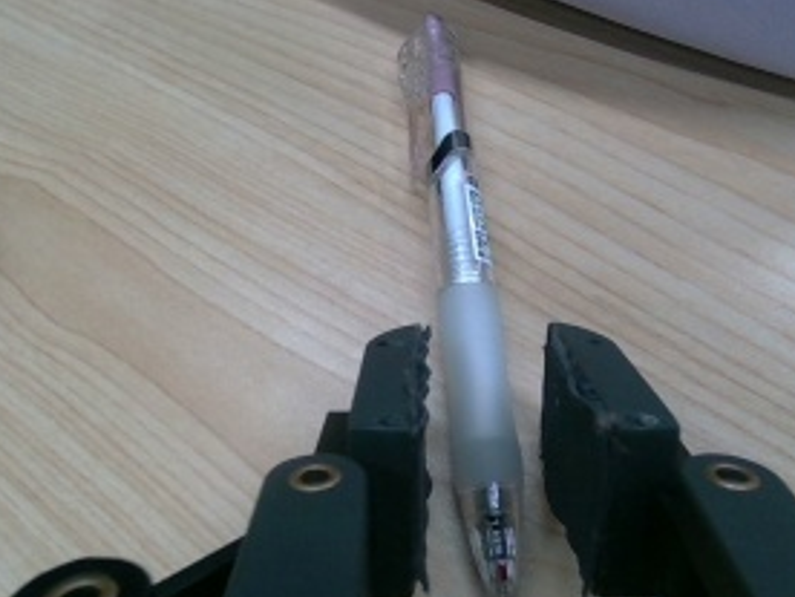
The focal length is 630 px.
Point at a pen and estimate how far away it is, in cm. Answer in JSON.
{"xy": [482, 445], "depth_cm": 10.1}
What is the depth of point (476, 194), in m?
0.13
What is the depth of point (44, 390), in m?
0.12
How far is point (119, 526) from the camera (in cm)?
10.5
